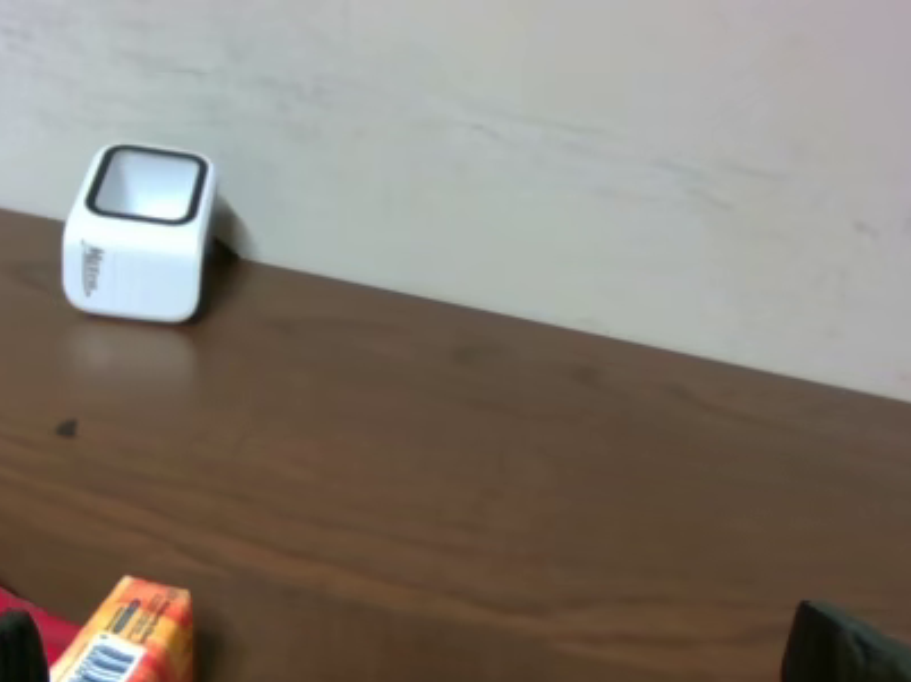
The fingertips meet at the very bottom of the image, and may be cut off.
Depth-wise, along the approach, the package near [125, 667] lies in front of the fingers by 90 mm.
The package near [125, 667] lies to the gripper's left.
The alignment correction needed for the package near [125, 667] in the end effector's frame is 82 mm to the left and 88 mm down.
